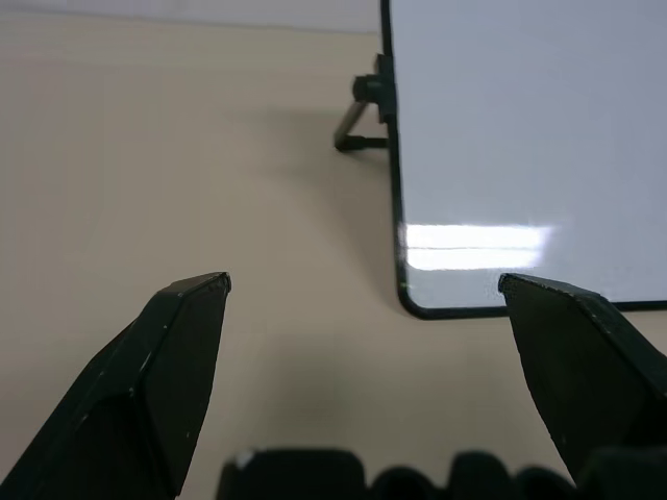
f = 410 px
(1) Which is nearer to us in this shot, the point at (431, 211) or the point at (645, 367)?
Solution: point at (645, 367)
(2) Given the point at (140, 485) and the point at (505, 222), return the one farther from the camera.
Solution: point at (505, 222)
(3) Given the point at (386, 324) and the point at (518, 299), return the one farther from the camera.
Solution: point at (386, 324)
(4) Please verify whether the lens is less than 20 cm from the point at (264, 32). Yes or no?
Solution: No.
